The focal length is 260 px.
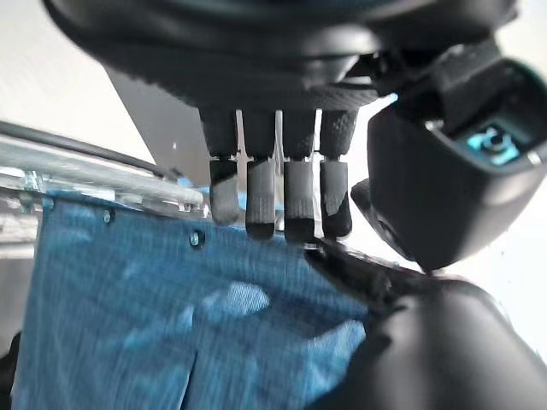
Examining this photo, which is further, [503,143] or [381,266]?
[381,266]

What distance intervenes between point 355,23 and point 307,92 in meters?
0.02

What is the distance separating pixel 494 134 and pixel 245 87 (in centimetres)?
5.4

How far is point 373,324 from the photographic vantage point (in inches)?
2.70

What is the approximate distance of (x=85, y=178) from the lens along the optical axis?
0.24 m

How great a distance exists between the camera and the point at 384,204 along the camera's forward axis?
0.234 feet

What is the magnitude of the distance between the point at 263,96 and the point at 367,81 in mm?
25

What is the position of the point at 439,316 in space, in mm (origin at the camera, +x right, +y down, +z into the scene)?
(36, 24, 60)

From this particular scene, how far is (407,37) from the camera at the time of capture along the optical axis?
0.04 metres

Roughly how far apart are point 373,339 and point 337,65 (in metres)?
0.06

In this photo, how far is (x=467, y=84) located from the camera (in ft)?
0.17

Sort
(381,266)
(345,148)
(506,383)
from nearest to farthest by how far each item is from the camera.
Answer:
(506,383)
(381,266)
(345,148)

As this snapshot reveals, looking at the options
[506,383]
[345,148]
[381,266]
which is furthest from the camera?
[345,148]

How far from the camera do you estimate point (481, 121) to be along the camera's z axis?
5.1 centimetres

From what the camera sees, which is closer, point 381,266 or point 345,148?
point 381,266

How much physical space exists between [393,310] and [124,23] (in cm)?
8.4

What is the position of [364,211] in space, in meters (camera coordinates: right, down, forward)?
(0.026, 0.000, 0.085)

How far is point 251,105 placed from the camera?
7.2cm

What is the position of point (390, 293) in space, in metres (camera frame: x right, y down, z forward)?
(0.030, 0.023, 0.075)

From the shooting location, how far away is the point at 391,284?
76 mm

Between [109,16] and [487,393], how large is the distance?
94 millimetres

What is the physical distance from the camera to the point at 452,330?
0.185ft

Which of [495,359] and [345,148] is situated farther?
[345,148]
